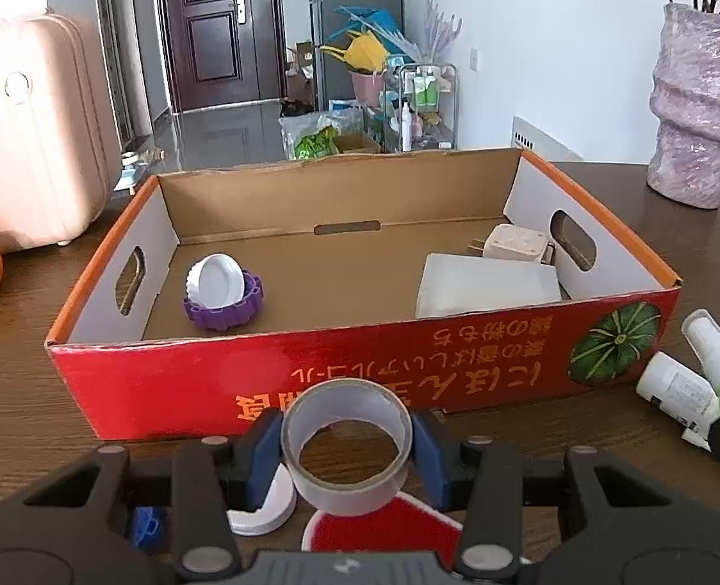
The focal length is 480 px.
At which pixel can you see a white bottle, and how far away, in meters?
(676, 388), 0.222 meters

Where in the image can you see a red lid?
(378,523)

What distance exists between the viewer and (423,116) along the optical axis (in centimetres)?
191.5

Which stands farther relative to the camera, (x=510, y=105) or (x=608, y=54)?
(x=510, y=105)

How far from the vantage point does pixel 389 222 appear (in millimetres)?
432

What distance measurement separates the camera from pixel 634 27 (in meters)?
0.783

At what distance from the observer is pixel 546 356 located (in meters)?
0.230

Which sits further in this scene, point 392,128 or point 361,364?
point 392,128

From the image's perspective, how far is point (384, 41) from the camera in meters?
2.277

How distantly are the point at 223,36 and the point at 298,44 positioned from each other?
863 mm

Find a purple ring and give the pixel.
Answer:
(226,316)

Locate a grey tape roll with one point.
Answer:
(347, 475)

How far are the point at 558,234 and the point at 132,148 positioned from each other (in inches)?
145.73

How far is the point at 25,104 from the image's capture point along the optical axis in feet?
1.089

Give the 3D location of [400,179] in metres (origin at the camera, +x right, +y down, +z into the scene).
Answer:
(0.036, -0.098, 0.410)

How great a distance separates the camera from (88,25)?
390 millimetres

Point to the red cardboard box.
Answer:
(365, 372)

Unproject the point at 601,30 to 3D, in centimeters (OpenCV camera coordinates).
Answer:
(56.9, -61.7, 90.1)

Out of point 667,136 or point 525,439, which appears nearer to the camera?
point 525,439

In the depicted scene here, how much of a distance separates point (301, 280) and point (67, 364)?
0.649 ft

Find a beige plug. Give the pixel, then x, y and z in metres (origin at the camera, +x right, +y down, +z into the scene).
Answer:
(515,244), at (0.113, -0.035, 0.333)

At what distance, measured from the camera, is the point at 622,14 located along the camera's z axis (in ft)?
2.641

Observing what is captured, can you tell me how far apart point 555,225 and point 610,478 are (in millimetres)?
312
